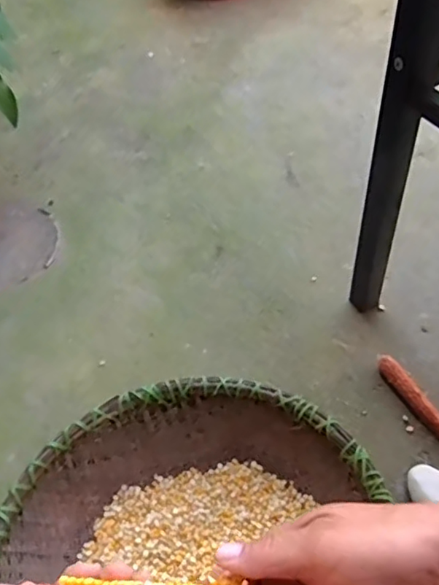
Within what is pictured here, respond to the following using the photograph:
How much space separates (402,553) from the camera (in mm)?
245

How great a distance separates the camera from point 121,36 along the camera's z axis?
172.8 cm

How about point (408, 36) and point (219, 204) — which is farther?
point (219, 204)

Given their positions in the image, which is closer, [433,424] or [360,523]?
[360,523]

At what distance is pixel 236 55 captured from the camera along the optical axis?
160.8cm

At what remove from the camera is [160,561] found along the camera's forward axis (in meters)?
0.730

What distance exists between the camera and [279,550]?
257mm

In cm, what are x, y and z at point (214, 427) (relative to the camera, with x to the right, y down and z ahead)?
(-0.8, 20.0, 82.1)

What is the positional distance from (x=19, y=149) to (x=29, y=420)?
2.433ft

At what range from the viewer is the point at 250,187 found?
1.252 meters

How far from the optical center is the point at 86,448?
2.556 feet

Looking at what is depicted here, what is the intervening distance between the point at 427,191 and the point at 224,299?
19.29 inches

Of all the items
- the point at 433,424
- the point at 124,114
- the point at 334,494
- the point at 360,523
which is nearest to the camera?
the point at 360,523

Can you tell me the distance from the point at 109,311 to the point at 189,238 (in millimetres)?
230

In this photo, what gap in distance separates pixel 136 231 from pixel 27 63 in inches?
28.02

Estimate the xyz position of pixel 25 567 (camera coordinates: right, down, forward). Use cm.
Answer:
(-24.6, 35.0, 69.5)

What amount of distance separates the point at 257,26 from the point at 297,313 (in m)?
1.018

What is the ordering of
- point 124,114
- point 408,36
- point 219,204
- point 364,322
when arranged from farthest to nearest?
point 124,114, point 219,204, point 364,322, point 408,36

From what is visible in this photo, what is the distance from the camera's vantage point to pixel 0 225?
4.029 feet

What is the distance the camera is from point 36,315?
3.443ft

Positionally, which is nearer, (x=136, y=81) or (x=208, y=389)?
(x=208, y=389)

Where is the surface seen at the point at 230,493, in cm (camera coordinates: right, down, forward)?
(1.6, 28.7, 78.0)

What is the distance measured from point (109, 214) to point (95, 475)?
24.15 inches
